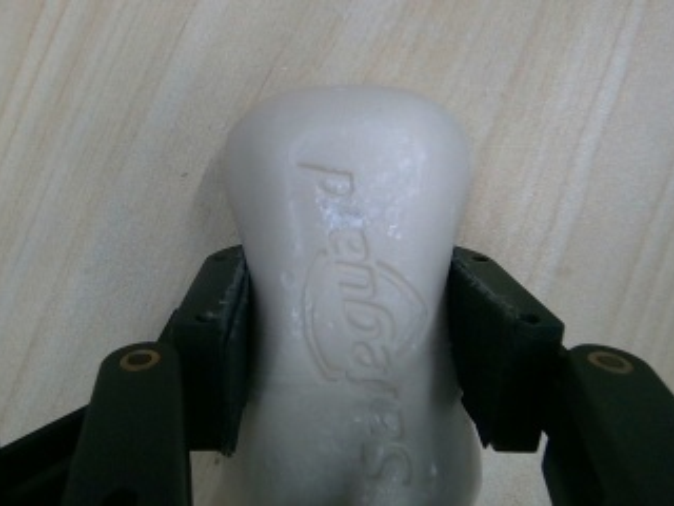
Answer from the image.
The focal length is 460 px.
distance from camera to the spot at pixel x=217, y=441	0.071 m
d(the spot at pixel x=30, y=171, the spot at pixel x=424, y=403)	0.109 m
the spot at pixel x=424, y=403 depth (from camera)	0.073 m
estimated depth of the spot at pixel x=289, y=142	0.072 m
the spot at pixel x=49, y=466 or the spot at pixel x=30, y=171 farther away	the spot at pixel x=30, y=171
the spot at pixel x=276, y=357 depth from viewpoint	0.072 m
